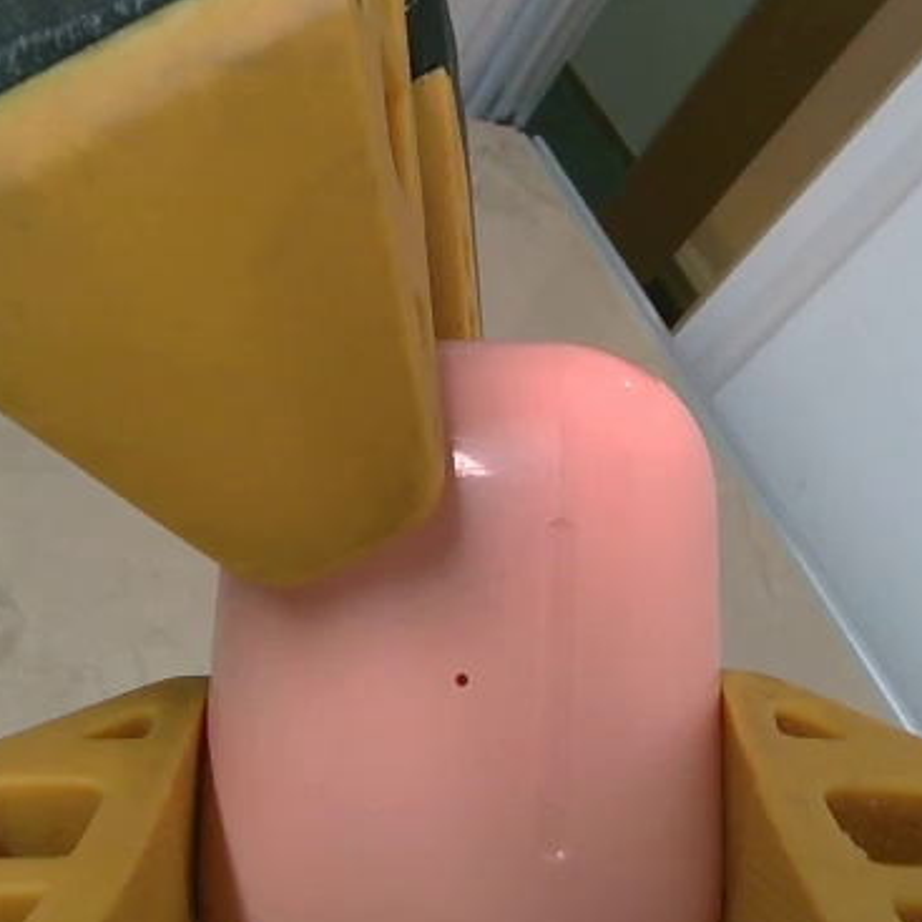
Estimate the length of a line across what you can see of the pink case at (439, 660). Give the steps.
Real span ≈ 4.3 cm
Edges: (214, 660), (719, 660)
Apparent span = 719 − 214 = 505 px
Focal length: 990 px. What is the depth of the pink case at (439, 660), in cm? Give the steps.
Depth = focal length × real span ÷ apparent span = 990 × 4.3 ÷ 505 = 8.4 cm
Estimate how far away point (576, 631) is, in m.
0.079
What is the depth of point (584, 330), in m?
0.678
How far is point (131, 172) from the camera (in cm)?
5.1
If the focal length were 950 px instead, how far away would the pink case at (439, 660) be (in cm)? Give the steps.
Depth = focal length × real span ÷ apparent span = 950 × 4.3 ÷ 505 = 8.1 cm
